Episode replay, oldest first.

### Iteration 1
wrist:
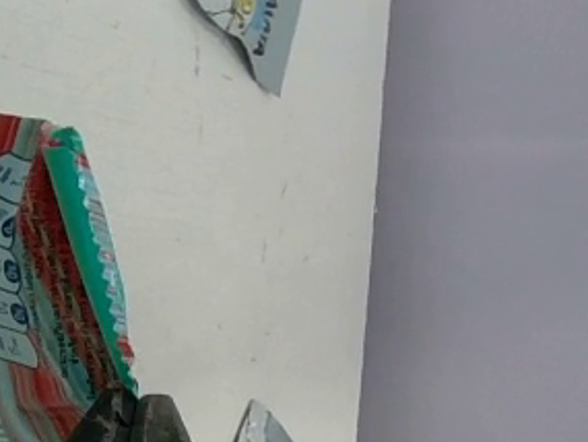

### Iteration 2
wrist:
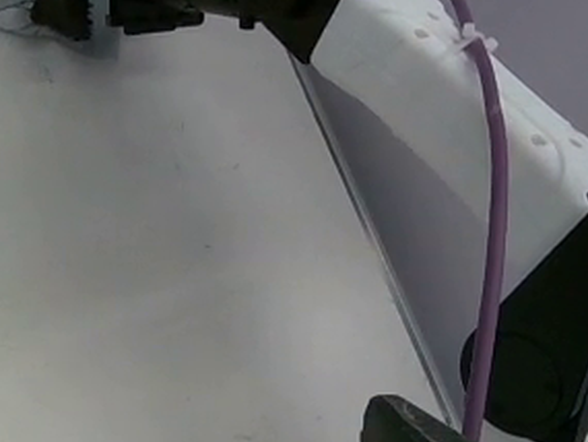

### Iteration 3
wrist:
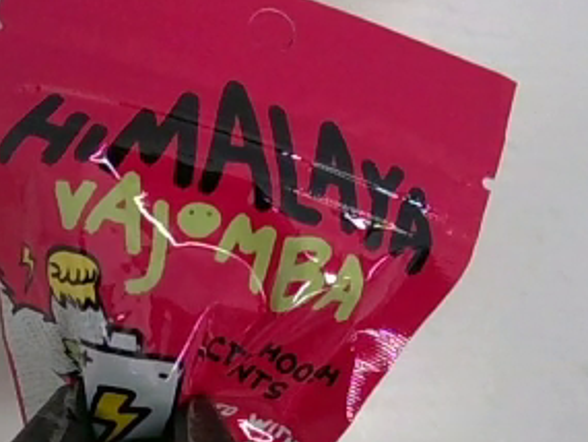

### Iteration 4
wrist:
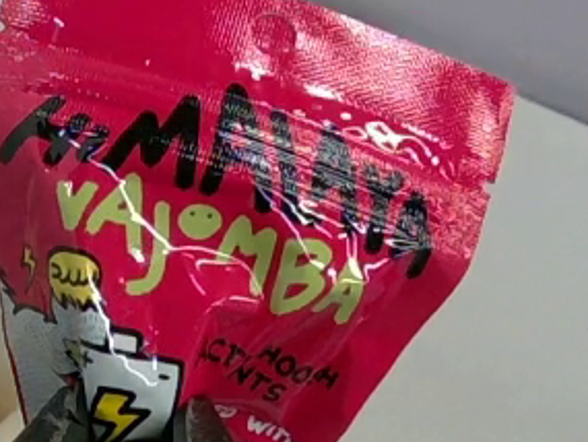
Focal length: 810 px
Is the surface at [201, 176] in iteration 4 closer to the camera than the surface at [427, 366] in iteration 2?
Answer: yes
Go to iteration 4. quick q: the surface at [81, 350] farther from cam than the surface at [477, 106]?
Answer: no
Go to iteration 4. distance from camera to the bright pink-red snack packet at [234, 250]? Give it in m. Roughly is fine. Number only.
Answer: 0.14
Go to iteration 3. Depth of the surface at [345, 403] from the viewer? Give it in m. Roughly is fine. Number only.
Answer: 0.15
